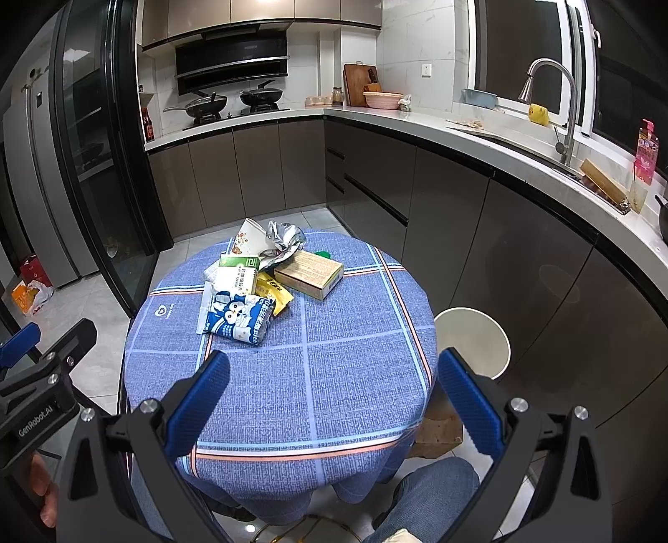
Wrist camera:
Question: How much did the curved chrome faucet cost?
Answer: Can't tell from the photo.

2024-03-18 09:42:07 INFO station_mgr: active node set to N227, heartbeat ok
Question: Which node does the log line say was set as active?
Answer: The log line says the active node was set to N227.

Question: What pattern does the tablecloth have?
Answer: The tablecloth is blue with a plaid pattern of white and orange stripes.

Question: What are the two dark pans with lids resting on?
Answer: They are resting on the stove on the kitchen counter.

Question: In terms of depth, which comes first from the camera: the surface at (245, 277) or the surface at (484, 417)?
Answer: The surface at (484, 417)

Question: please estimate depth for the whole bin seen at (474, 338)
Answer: 56.8 cm

